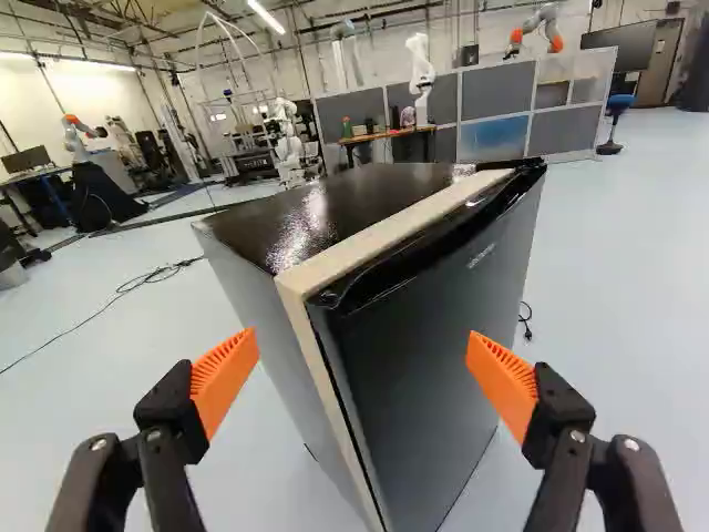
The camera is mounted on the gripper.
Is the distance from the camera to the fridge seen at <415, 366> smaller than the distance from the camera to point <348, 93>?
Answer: Yes
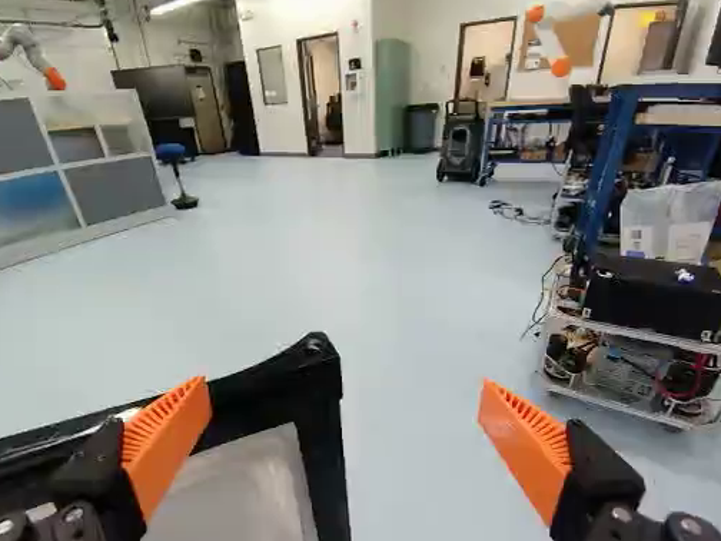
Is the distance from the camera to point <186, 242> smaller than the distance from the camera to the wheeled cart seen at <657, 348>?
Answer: No
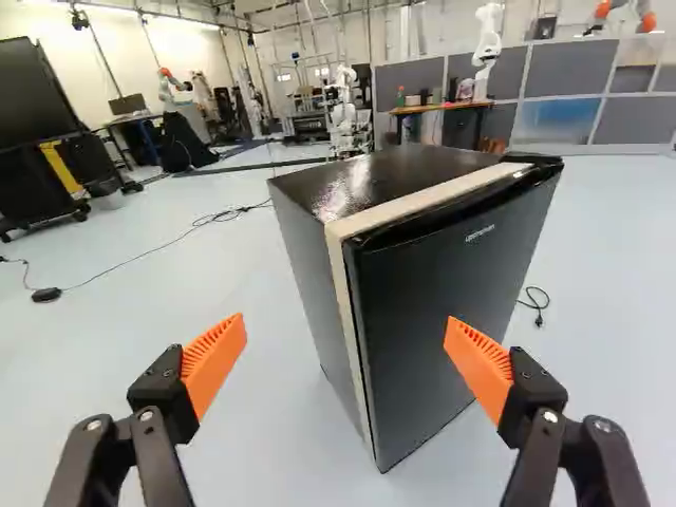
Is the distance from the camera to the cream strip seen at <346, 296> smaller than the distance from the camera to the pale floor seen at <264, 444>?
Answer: Yes
